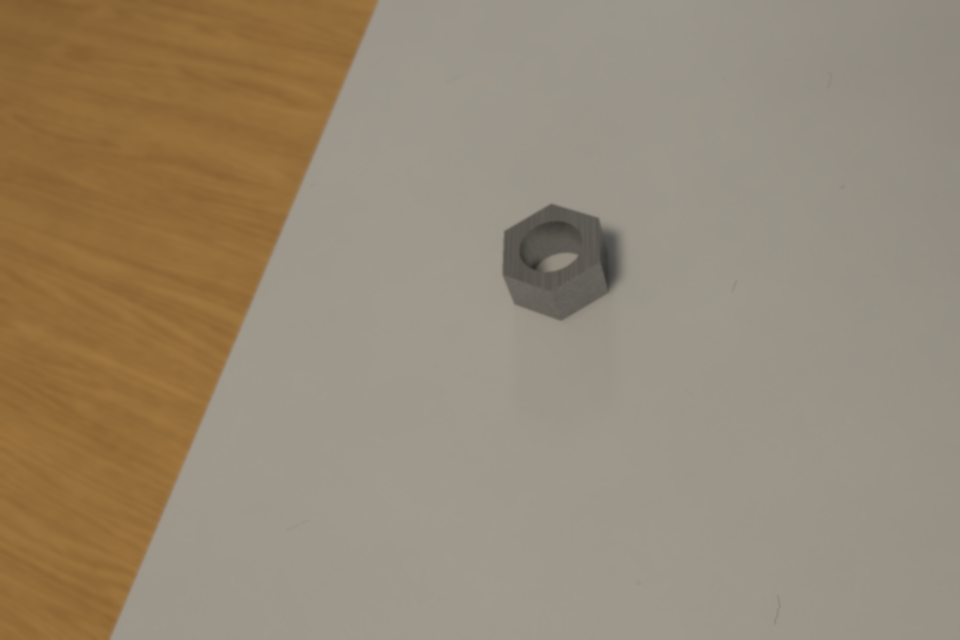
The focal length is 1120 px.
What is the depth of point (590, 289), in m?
0.217
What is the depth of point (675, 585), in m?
0.183
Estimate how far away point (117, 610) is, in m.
0.534
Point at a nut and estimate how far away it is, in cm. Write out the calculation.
Pixel: (550, 241)
Edges: (555, 205), (555, 318)
Apparent size = 318 - 205 = 113 px
Real size ~ 2.3 cm
Distance from the camera = focal length * real size / apparent size = 1120 * 2.3 / 113 = 22.8 cm
